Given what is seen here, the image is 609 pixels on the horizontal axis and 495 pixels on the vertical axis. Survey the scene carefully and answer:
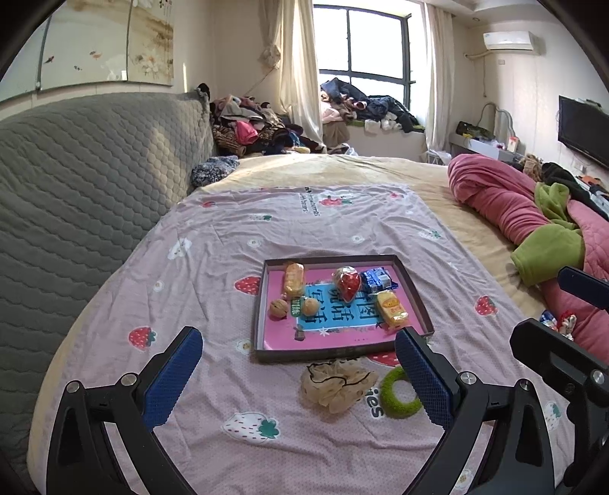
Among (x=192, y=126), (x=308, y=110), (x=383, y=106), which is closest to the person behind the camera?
(x=192, y=126)

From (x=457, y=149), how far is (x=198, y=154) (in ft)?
10.103

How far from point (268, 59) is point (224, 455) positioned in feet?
9.574

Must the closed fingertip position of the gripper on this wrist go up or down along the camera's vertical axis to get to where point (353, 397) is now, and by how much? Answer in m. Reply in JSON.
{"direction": "down", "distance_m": 0.133}

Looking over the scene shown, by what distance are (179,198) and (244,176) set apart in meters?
0.372

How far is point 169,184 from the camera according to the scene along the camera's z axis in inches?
36.52

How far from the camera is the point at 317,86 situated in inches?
79.53

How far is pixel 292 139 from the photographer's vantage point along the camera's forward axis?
5.928ft

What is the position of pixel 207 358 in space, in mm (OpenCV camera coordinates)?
(-155, 161, 346)

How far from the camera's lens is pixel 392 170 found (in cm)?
124.8

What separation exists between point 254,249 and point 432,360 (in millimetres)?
541

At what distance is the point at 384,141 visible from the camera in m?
2.527

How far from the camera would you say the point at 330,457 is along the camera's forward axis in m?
0.219

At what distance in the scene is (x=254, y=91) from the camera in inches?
80.66

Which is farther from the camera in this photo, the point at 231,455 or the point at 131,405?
the point at 231,455

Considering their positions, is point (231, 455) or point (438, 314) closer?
point (231, 455)

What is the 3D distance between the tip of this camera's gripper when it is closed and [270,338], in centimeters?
28.0

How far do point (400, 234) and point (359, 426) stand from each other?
1.706ft

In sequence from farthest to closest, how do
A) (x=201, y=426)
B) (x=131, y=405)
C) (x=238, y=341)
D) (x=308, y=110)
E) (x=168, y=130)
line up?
1. (x=308, y=110)
2. (x=168, y=130)
3. (x=238, y=341)
4. (x=201, y=426)
5. (x=131, y=405)

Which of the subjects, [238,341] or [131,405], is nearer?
[131,405]

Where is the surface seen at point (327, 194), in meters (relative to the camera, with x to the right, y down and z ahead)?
(0.102, -0.260, 0.884)

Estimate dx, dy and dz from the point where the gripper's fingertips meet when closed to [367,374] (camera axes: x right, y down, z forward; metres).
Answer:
(0.085, 0.108, 0.134)

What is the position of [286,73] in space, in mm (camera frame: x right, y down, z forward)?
(-153, -1998, 1915)

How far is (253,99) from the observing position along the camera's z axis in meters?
2.082

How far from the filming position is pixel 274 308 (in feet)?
1.363

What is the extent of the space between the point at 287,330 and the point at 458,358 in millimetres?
311

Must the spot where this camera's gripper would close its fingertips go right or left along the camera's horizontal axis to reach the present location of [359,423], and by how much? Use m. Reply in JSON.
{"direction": "right", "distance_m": 0.080}
